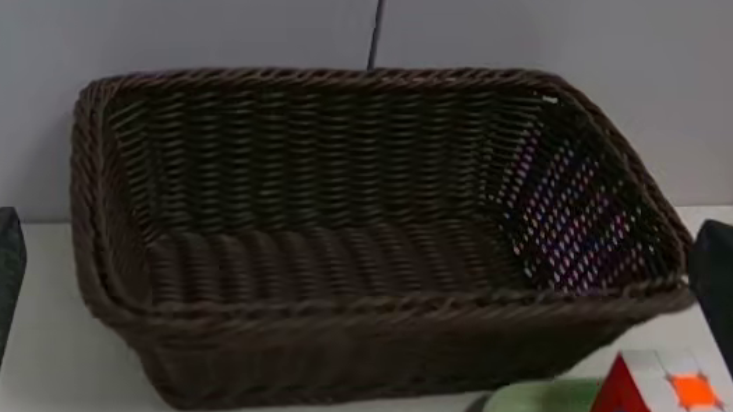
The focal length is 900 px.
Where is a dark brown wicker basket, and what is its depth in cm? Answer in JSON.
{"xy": [370, 232], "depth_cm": 56.5}
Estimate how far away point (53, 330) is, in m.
0.503
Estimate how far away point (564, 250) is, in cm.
52.3
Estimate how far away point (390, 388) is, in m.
0.470
